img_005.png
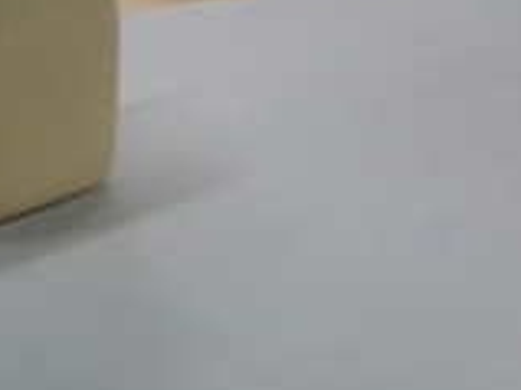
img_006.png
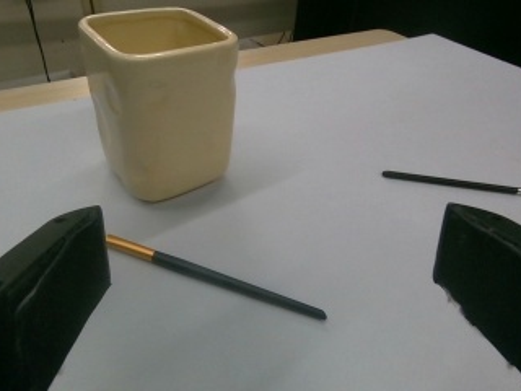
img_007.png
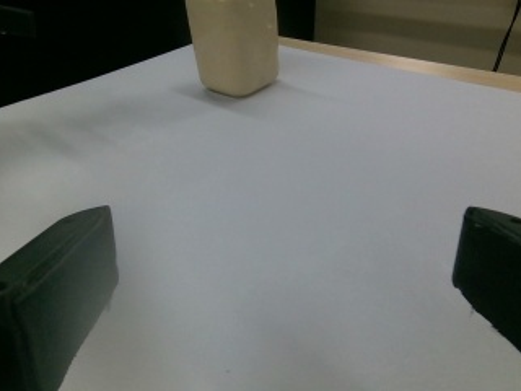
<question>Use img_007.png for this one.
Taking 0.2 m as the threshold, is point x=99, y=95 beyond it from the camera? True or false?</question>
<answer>true</answer>
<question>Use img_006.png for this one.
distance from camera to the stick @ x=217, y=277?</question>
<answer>approximately 0.212 m</answer>
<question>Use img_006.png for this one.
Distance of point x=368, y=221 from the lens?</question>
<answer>approximately 0.270 m</answer>
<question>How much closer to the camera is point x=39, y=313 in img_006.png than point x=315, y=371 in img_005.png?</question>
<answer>0.178 m</answer>
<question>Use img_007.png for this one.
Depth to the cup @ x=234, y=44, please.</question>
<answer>approximately 0.381 m</answer>
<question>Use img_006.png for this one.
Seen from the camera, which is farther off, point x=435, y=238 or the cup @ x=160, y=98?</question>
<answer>point x=435, y=238</answer>
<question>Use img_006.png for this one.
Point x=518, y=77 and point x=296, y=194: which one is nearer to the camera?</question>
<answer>point x=296, y=194</answer>
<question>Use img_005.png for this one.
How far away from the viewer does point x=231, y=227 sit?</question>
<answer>approximately 0.299 m</answer>
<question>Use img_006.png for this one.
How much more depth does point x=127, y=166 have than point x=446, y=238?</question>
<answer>approximately 0.143 m</answer>
